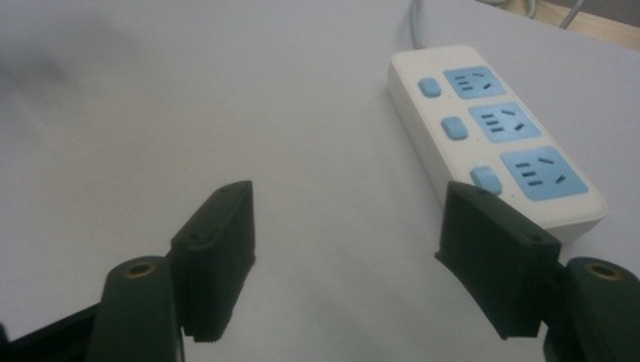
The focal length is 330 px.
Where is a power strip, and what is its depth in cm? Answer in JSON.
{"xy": [485, 147], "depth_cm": 19.2}
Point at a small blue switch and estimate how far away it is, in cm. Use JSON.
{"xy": [483, 175], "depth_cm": 17.8}
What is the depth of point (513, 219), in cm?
7.7
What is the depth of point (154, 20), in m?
0.36
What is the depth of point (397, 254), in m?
0.19
